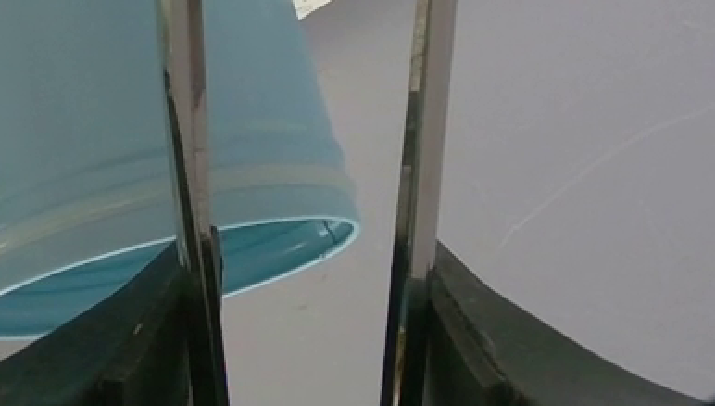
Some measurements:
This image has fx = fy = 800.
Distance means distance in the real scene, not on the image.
How far do you reckon the spot at <236, 165> is from the spot at <180, 343>? Roughly is fine.

Approximately 85 millimeters.

How far do you reckon the spot at <619, 23> is from the spot at <532, 377>? Roughly is fine.

Approximately 331 millimeters.

How far do you reckon the spot at <167, 377> is from the spot at <541, 52>? Roughly is fine.

Approximately 340 millimeters.

